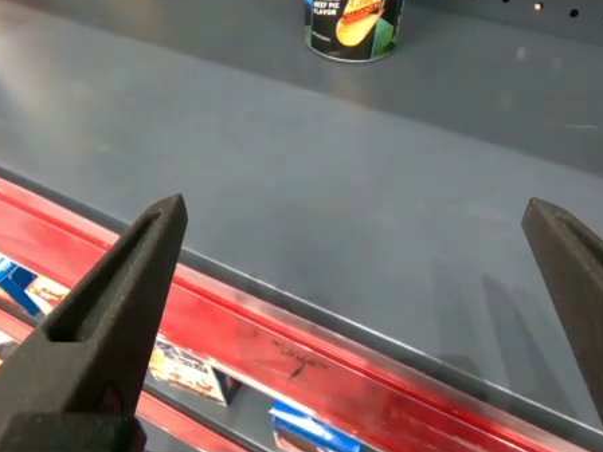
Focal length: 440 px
**Depth to the spot at pixel (290, 109), please. I need it in m. Number only.**
0.249

**What depth would a depth sensor at the camera report for the spot at pixel (31, 46)? I need it in m. Number only.**
0.299

**Tell me if the spot at pixel (489, 27) is beyond 0.61 m from the camera. Answer yes or no.**
No

**Between the spot at pixel (575, 415) and the spot at pixel (465, 248), what's closest to the camera?**
spot at pixel (575, 415)

**distance from camera to the spot at pixel (222, 149)? I need it in m. Number only.**
0.231

**Camera distance of the spot at pixel (246, 276)? I need it in m. Number only.**
0.187

**Distance of the spot at pixel (489, 27) relative to the spot at pixel (222, 149)? I need it in m. Number only.**
0.205

